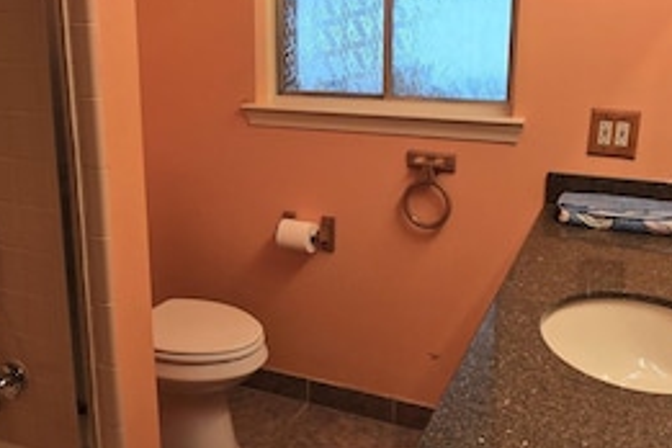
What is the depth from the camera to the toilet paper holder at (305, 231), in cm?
222.7
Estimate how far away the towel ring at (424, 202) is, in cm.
205.7
